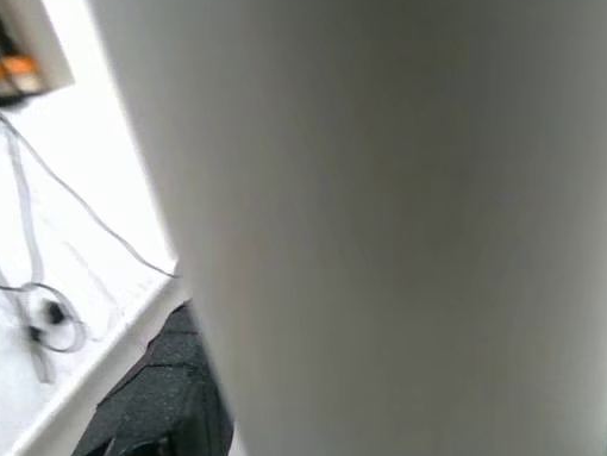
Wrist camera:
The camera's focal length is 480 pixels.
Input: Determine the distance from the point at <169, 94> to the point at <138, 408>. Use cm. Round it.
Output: 4 cm
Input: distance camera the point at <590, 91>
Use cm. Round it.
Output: 5 cm
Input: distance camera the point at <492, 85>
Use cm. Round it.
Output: 4 cm
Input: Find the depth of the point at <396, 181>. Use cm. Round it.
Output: 4 cm
